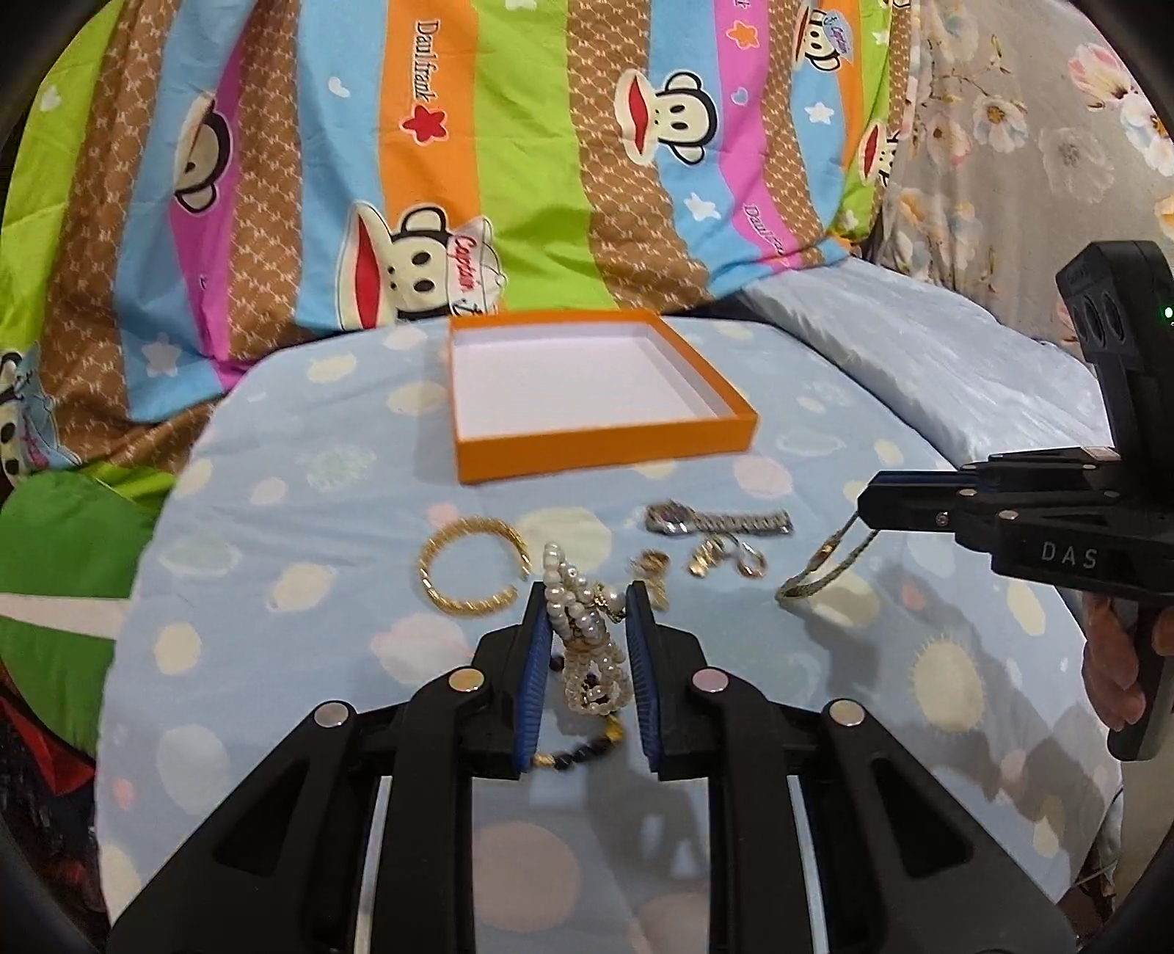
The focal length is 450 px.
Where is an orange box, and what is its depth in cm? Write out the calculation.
Pixel: (552, 392)
Endpoints: (451, 401), (717, 372)
Span in the image = sqrt((717 - 451)**2 + (401 - 372)**2) = 268 px
Physical span ~ 21.6 cm
Distance from the camera = focal length * physical span / span in the image = 450 * 21.6 / 268 = 36.3 cm
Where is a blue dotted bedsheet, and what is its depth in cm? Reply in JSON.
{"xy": [279, 597], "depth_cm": 19.3}
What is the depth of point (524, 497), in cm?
26.8
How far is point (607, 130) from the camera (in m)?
0.53
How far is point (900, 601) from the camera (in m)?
0.22
